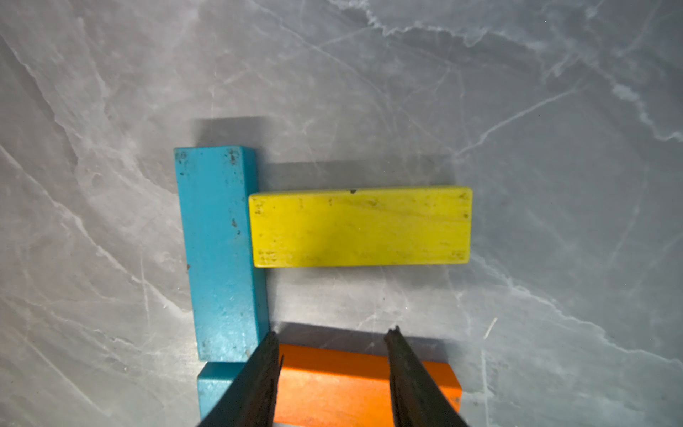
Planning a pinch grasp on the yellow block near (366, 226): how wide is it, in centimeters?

around 3.0 cm

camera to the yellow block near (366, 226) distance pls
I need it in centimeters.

around 9.8 cm

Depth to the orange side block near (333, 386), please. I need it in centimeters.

around 11.0 cm

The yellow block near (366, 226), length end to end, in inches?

around 3.5 in

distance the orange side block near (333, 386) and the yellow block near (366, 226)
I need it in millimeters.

around 72 mm

